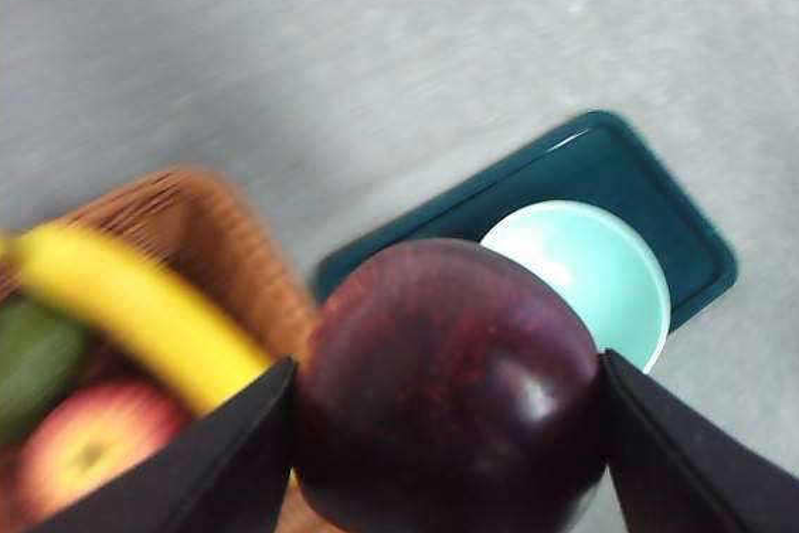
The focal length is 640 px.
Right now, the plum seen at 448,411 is 3 centimeters from the gripper tips.
